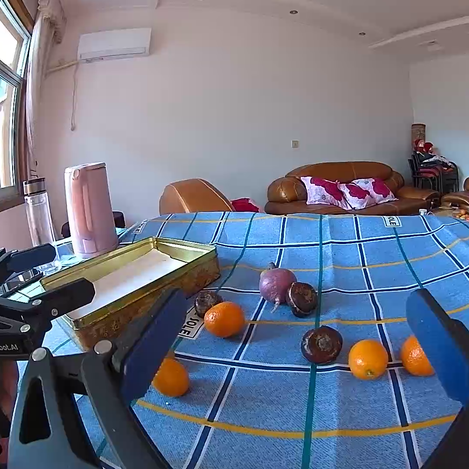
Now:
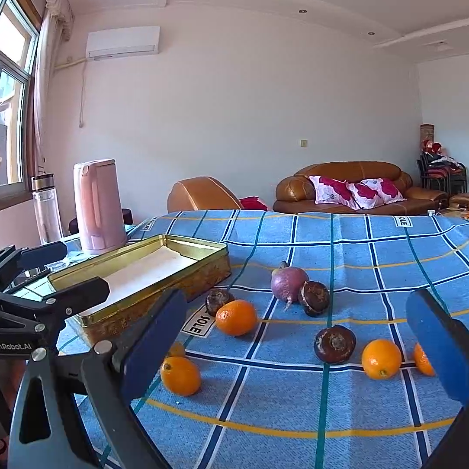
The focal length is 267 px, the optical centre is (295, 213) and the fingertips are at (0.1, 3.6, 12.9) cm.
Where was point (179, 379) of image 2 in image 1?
[168, 380]
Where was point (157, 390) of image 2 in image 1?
[147, 391]
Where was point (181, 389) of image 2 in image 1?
[171, 390]
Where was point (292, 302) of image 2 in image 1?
[280, 303]
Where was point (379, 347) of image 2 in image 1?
[366, 347]
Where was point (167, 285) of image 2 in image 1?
[157, 287]
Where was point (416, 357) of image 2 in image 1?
[403, 357]
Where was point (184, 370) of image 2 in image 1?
[173, 371]
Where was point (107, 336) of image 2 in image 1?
[100, 338]
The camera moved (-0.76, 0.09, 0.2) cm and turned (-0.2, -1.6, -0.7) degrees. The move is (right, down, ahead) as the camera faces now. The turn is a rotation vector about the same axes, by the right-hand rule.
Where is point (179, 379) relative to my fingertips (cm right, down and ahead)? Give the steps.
In image 1: (168, 380)
Lens distortion: too large to triangulate
Estimated depth ≈ 17.3 cm
Right of the camera ≈ -9.6 cm
Down from the camera ≈ 13.7 cm
Offset = (right, down, depth) - fingertips = (-9.6, 13.7, 17.3) - (0.1, 3.6, 12.9) = (-9.7, 10.1, 4.4) cm
Between the fingers? no
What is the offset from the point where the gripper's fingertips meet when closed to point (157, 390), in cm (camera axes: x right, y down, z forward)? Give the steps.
In image 1: (147, 391)
Lens distortion: too large to triangulate
Estimated depth ≈ 17.8 cm
Right of the camera ≈ -12.6 cm
Down from the camera ≈ 16.1 cm
Offset = (right, down, depth) - fingertips = (-12.6, 16.1, 17.8) - (0.1, 3.6, 12.9) = (-12.7, 12.5, 4.9) cm
Between the fingers? no
